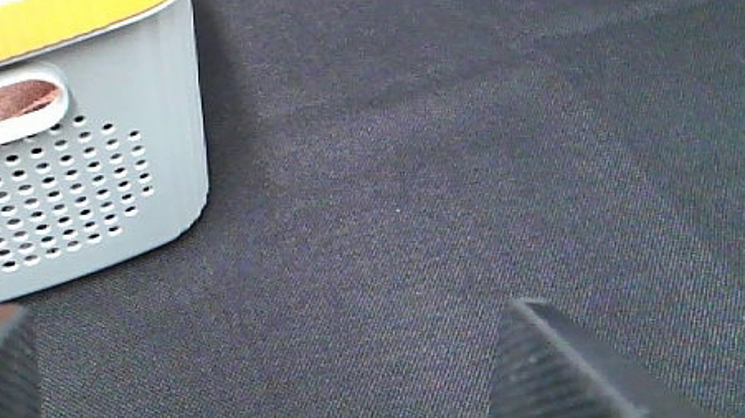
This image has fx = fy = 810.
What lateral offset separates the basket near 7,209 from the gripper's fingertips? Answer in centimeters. 11 cm left
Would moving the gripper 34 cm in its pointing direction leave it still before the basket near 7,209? No
